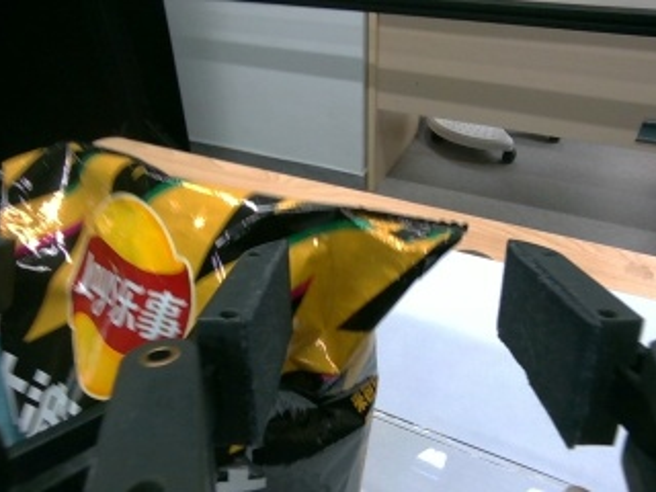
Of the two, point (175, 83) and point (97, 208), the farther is point (175, 83).
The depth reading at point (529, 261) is 90 millimetres.
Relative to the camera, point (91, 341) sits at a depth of 141 millimetres.
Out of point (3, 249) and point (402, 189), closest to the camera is point (3, 249).
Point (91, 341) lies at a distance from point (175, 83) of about 1458 millimetres.
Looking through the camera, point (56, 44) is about 1310 millimetres away.
